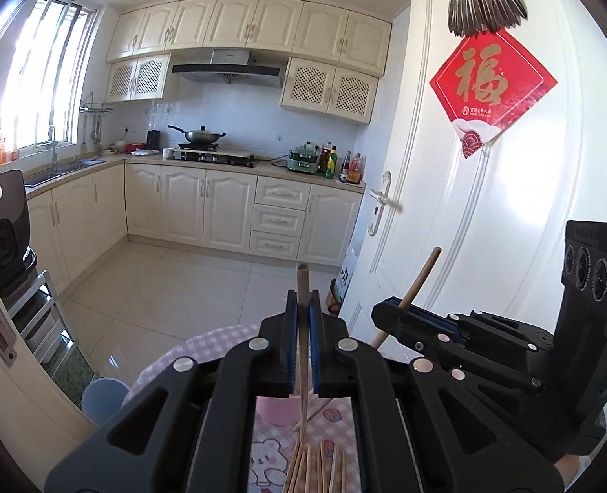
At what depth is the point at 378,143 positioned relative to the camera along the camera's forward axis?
5.320 feet

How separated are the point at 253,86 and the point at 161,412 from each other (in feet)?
7.72

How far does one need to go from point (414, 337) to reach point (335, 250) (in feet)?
6.25

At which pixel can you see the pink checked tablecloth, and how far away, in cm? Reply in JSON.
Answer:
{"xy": [207, 344], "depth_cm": 41.5}

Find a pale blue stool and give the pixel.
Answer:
(103, 395)

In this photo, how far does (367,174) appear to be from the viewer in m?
1.78

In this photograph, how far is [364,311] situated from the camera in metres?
0.90

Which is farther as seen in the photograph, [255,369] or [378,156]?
[378,156]

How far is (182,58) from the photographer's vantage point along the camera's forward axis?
4.825ft

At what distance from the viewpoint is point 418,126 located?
64.1 cm

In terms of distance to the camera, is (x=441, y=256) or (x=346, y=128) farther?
(x=346, y=128)

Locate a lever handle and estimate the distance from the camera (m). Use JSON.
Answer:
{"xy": [382, 199], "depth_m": 0.787}

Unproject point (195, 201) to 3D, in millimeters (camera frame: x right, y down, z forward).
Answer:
(-848, -345, 1756)

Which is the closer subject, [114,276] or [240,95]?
[114,276]

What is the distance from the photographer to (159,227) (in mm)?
1839

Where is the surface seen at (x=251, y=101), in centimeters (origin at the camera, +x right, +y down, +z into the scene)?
(-47.4, -131.0, 188.3)

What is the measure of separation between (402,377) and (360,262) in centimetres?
92.3

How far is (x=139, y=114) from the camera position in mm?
1802

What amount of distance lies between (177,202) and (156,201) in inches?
8.14

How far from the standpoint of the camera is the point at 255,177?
5.591 feet

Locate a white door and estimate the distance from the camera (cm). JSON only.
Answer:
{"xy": [478, 230], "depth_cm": 44.0}

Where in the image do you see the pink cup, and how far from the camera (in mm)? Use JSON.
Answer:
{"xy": [280, 413], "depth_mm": 276}
